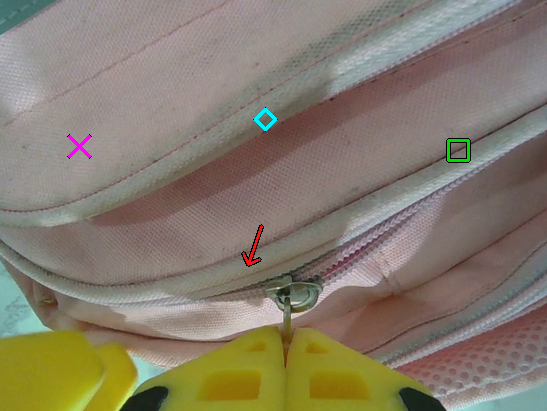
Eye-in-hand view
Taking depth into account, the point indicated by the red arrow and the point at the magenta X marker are 52 mm apart.
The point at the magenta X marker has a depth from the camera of 95 mm.
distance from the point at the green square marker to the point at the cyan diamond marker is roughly 46 mm
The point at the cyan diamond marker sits 84 mm from the camera.
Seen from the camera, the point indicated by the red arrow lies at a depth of 94 mm.
